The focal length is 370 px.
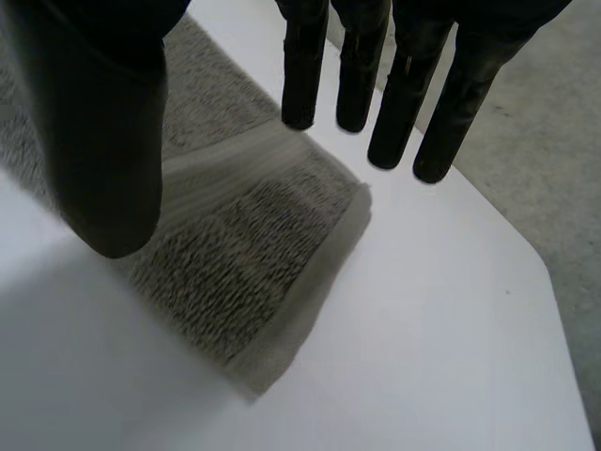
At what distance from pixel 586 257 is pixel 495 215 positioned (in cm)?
15.1

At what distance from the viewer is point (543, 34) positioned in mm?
515

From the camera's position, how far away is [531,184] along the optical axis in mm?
581

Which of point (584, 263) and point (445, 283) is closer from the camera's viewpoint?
point (445, 283)

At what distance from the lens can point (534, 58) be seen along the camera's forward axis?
0.53 meters

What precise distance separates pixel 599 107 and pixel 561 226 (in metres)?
0.18

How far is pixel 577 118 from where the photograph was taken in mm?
527

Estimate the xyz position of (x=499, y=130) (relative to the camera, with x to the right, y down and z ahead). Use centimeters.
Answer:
(31.8, -14.5, 57.9)

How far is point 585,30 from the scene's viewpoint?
494 millimetres

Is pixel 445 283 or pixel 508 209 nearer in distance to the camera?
pixel 445 283

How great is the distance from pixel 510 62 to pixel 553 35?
5.8 cm

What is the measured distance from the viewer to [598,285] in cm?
58.0

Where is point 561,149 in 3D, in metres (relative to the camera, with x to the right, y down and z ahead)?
(0.395, -0.109, 0.549)

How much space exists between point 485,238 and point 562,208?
0.511 feet

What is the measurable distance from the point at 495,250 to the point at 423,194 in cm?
14.1

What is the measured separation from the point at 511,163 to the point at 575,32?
19.0 cm

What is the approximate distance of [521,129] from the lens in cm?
56.4

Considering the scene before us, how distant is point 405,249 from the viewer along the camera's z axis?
1.338ft

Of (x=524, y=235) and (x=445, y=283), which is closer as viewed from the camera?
(x=445, y=283)

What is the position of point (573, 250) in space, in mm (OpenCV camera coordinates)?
(439, 45, 582)

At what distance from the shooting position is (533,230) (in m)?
0.60
